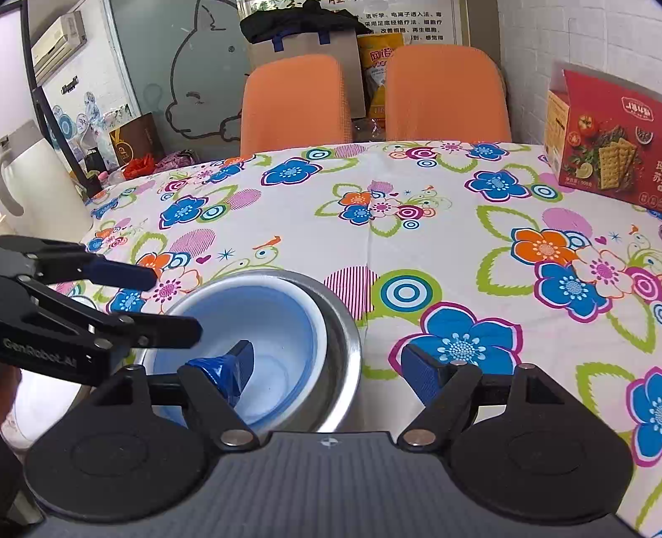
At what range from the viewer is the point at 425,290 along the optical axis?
23.6 cm

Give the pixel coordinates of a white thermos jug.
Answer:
(34, 181)

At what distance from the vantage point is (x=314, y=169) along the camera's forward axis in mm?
435

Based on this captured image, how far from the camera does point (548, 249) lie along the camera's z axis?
9.58 inches

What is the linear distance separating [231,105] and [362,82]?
2.397ft

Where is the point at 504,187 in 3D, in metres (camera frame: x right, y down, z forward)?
(0.212, -0.100, 0.331)

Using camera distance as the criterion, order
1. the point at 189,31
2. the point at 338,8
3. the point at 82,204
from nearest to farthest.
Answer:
the point at 82,204, the point at 338,8, the point at 189,31

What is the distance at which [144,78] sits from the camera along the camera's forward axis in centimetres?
129.5

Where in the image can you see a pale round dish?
(42, 399)

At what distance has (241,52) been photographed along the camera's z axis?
1.182 meters

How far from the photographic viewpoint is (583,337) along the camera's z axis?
171 millimetres

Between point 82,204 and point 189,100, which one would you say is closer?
point 82,204

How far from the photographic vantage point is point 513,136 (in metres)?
1.003

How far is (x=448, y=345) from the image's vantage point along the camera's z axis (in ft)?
0.645

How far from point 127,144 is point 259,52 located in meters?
0.935

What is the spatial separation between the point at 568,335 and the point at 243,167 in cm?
50.3

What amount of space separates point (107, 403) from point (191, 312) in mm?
140

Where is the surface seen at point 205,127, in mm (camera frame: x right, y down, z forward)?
(-687, -776, 1488)

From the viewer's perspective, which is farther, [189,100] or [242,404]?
[189,100]
